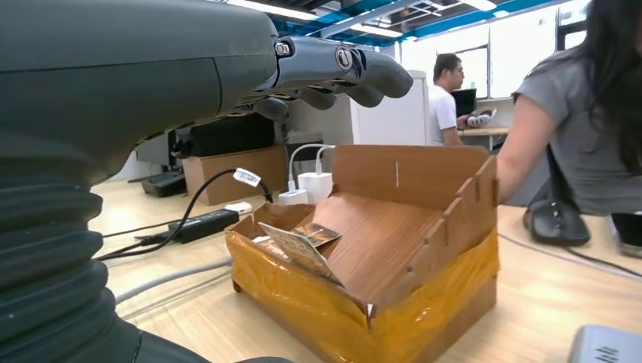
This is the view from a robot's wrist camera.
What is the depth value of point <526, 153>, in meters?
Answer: 0.630 meters
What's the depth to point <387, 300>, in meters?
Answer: 0.176 meters
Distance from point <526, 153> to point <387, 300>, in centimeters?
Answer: 59.4 centimeters
